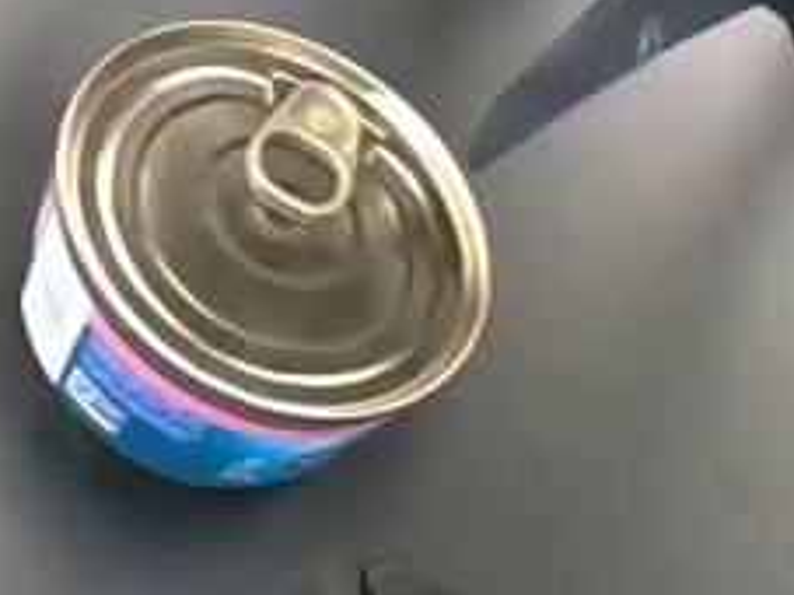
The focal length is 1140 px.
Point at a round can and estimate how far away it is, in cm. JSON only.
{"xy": [257, 295], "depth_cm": 19.6}
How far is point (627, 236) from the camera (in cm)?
31.6
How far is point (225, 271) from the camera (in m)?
0.20
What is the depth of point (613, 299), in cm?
30.2
